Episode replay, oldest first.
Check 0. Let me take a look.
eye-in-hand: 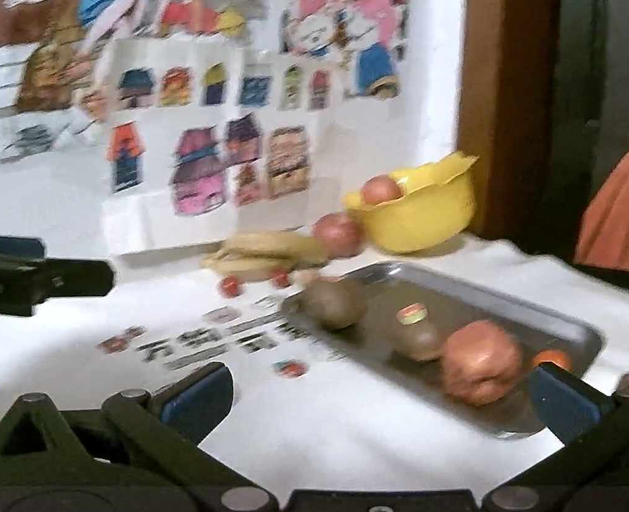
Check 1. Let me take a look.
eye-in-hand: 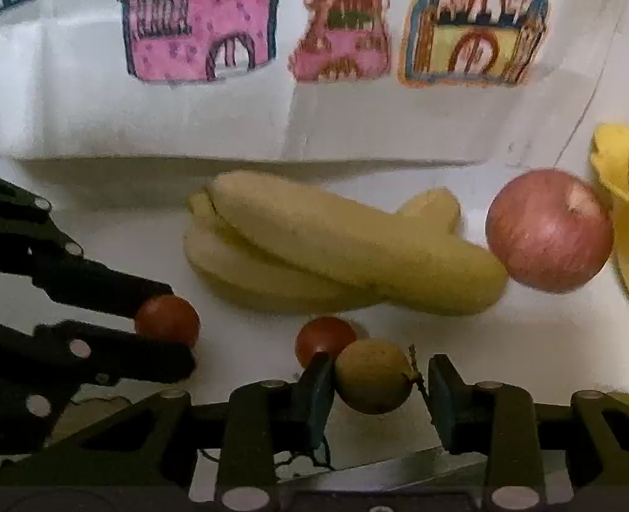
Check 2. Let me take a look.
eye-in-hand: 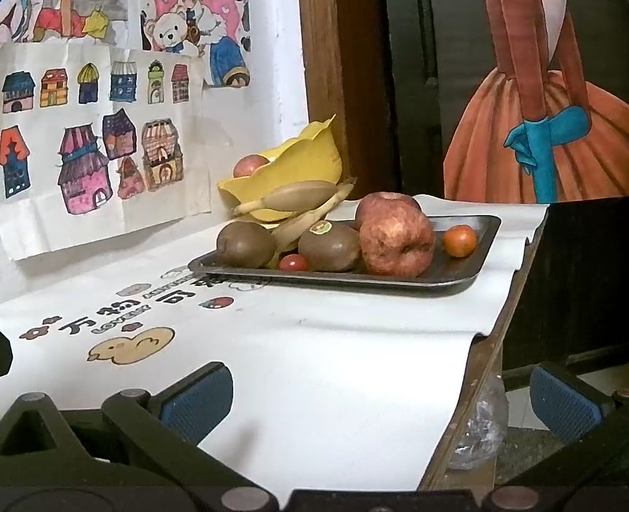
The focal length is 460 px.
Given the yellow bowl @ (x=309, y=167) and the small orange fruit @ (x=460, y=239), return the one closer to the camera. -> the small orange fruit
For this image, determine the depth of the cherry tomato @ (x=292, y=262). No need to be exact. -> 435 mm
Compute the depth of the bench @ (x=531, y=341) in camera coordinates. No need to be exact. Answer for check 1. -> 217 mm
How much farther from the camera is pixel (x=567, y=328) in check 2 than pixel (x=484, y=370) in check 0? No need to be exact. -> 873 mm
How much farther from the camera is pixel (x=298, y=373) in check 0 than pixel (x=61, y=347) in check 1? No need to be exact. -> 294 mm
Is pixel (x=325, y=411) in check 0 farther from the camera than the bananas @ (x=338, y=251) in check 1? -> yes
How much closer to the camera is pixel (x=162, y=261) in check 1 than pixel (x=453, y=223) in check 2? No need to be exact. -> 292 mm
